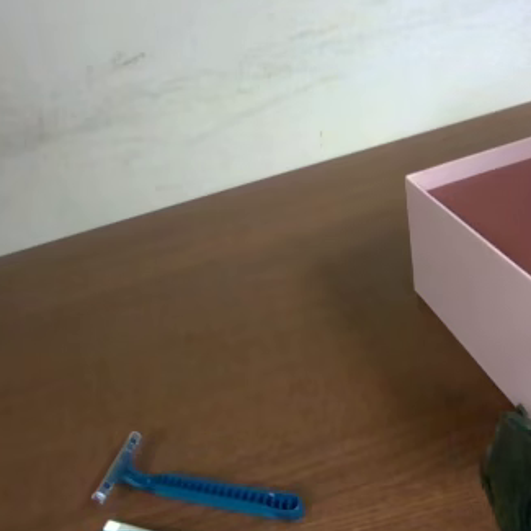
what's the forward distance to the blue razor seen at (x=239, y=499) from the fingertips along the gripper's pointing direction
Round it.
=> Roughly 12 centimetres.
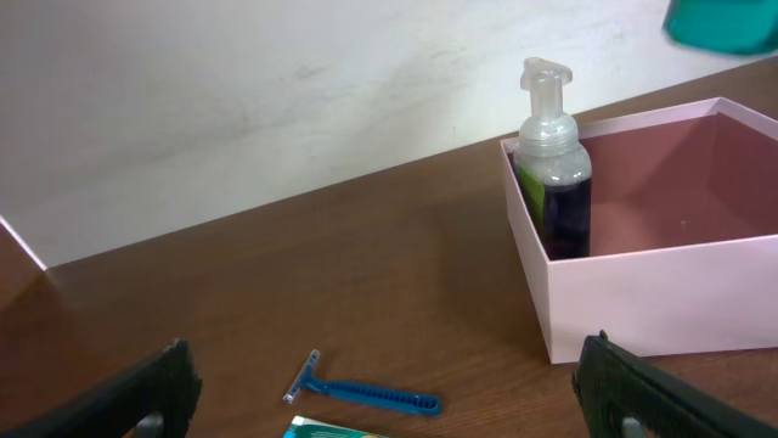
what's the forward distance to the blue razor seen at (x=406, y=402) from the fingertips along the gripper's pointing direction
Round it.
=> Roughly 12 centimetres.
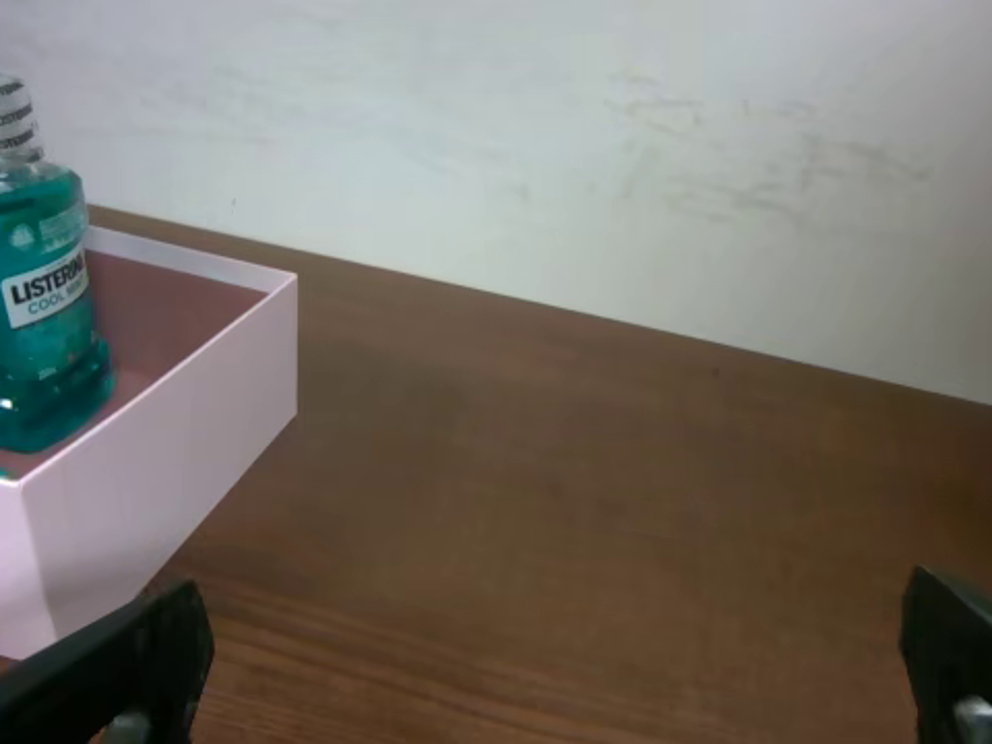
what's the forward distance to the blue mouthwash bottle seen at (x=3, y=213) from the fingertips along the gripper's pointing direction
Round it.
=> Roughly 22 centimetres.
